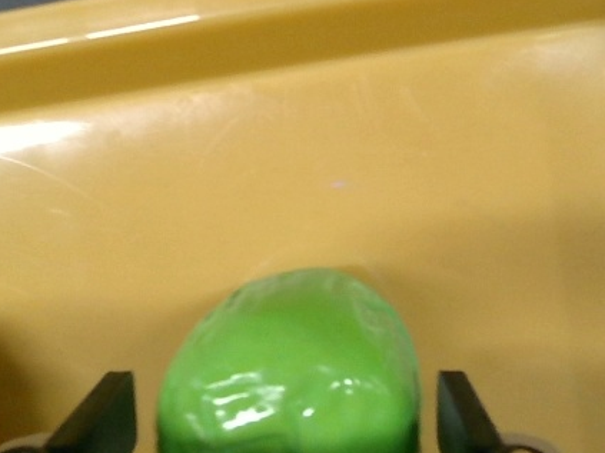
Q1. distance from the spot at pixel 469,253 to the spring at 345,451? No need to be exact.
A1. Can't see any spring

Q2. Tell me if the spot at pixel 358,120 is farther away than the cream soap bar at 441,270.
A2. Not in this picture

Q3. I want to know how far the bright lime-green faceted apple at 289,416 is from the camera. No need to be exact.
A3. About 13 cm

